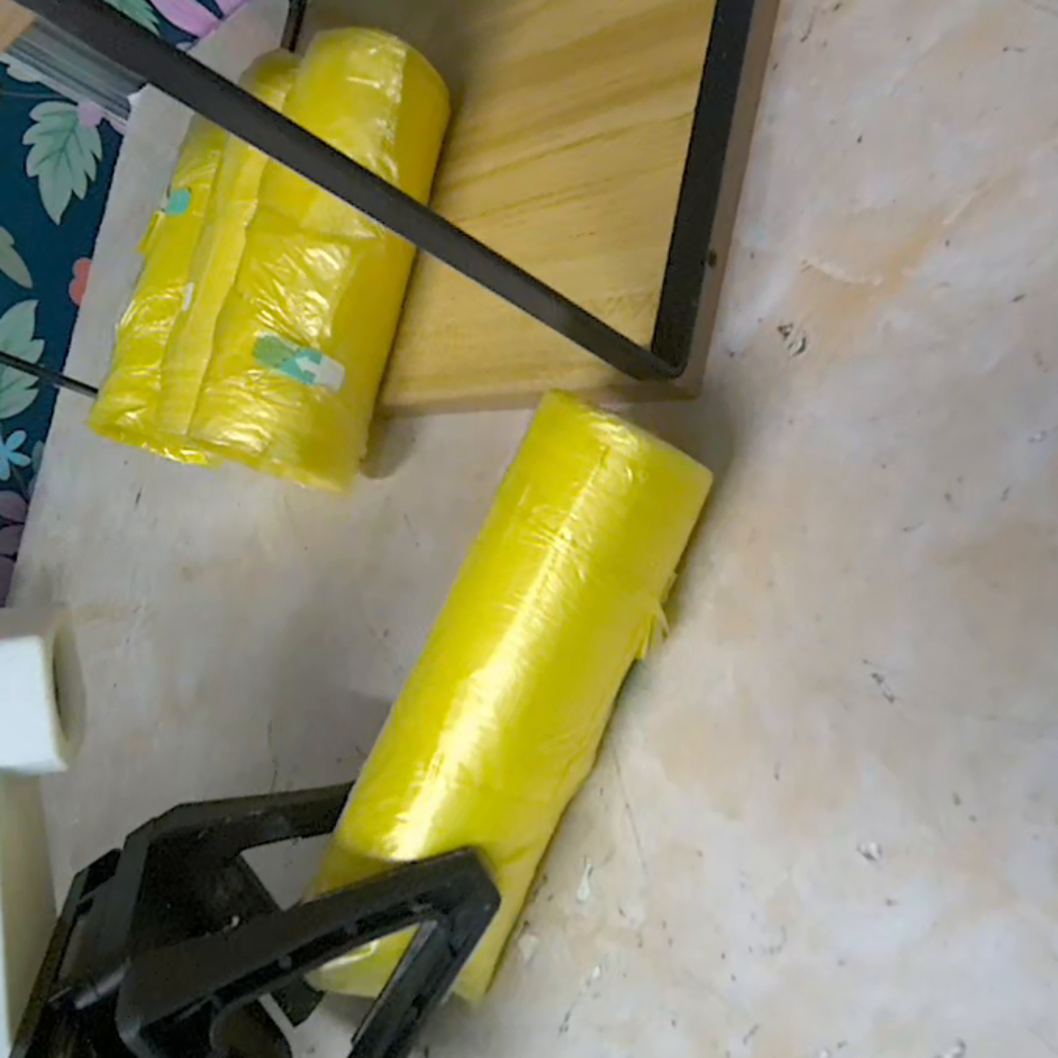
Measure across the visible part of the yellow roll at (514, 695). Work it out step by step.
Actual span ≈ 4.6 cm
Endpoints: (422, 651), (600, 736)
Span in the image = √((600 − 422)² + (736 − 651)²) = 197 px
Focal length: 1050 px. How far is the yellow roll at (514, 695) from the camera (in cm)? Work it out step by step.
Distance = focal length × actual span / span in the image = 1050 × 4.6 / 197 = 24.5 cm
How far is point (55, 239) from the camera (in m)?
0.72
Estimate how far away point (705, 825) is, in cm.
24.1
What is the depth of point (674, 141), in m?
0.29
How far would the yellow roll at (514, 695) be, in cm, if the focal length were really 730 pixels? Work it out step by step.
Distance = focal length × actual span / span in the image = 730 × 4.6 / 197 = 17.0 cm
